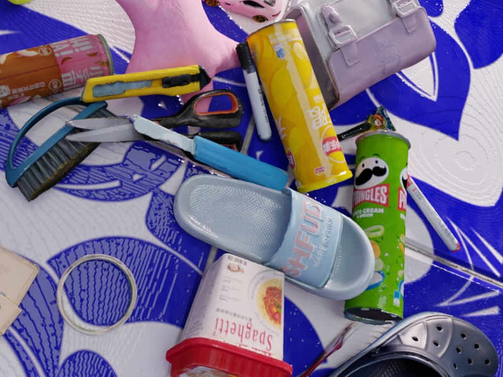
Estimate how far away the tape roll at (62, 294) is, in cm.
63.0
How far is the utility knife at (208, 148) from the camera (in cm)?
68.6
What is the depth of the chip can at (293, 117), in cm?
73.5
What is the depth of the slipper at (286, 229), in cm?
66.6
